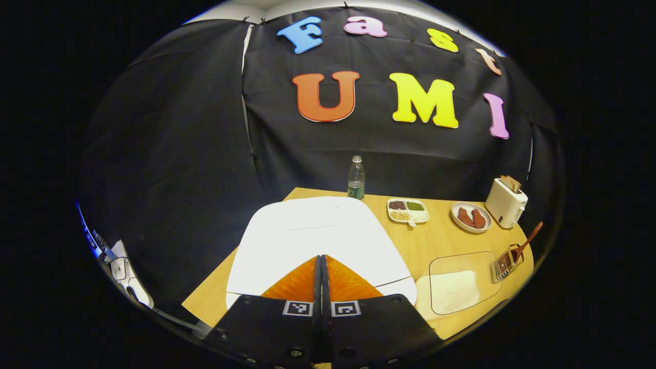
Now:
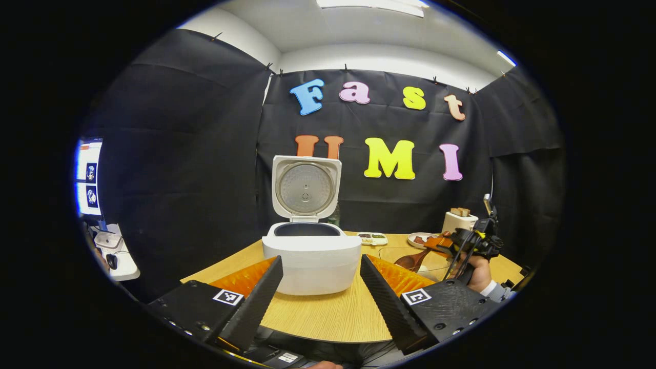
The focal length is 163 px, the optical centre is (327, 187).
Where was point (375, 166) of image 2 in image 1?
[407, 107]
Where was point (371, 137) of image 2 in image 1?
[397, 72]
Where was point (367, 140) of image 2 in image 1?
[392, 75]
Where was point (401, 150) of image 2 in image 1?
[438, 91]
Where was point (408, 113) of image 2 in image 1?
[440, 52]
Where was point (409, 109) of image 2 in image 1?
[440, 48]
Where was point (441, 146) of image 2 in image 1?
[485, 95]
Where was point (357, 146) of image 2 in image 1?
[379, 82]
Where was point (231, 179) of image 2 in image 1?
[218, 147]
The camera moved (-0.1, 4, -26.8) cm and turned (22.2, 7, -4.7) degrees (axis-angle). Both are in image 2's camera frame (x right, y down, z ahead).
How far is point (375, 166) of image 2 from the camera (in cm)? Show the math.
In image 1: (407, 107)
Lens distortion: too large to triangulate
Estimated depth: about 105.0 cm
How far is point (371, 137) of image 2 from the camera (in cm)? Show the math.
In image 1: (397, 72)
Lens distortion: too large to triangulate
Estimated depth: about 106.7 cm
